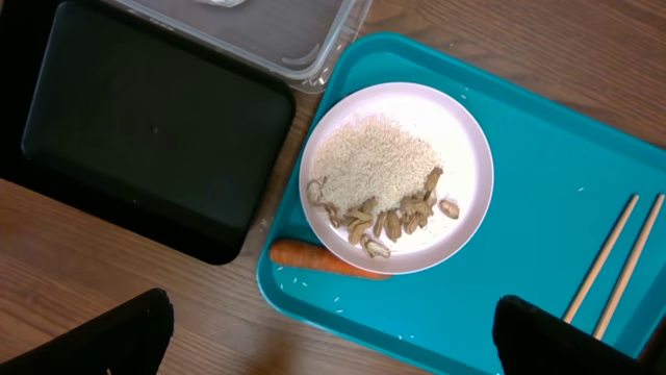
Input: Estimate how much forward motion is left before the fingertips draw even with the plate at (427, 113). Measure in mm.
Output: 254 mm
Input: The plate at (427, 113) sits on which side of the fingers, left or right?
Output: Right
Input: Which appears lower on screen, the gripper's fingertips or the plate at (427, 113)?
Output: The gripper's fingertips
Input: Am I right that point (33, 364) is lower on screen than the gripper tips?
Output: Yes
